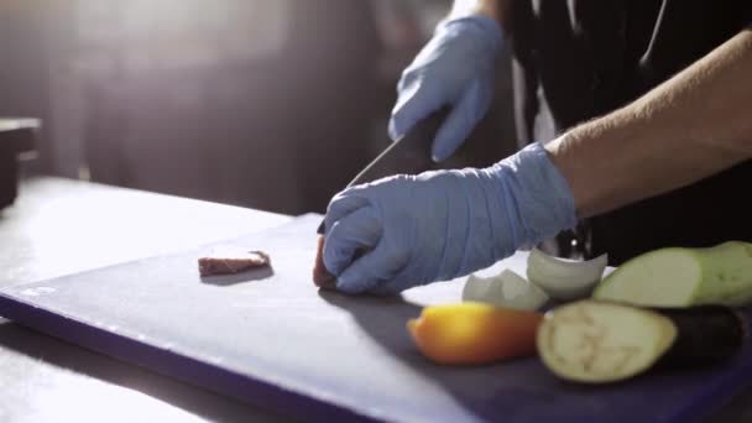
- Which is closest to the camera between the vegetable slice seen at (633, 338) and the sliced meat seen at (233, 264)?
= vegetable slice
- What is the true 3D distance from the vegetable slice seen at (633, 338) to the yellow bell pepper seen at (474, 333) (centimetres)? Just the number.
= 9.6
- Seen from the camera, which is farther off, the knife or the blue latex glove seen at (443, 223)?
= knife
